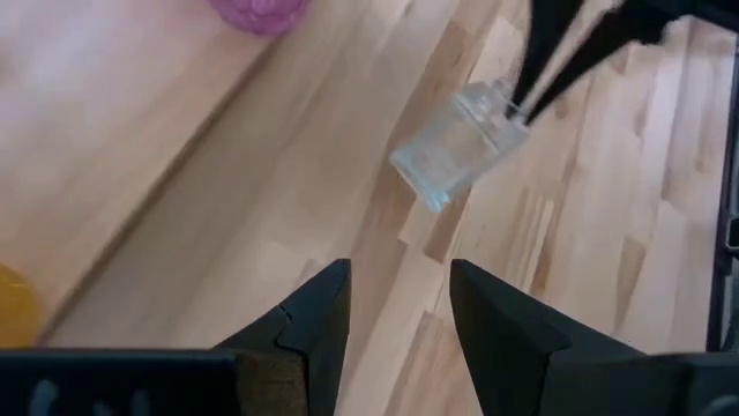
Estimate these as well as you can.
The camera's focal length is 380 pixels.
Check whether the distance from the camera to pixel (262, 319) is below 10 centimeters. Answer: yes
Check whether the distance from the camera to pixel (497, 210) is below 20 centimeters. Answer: no
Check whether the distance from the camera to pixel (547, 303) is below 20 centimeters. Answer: no
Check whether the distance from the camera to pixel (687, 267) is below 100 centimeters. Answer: yes
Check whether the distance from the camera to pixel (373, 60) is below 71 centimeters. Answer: yes
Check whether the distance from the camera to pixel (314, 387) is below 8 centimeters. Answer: yes
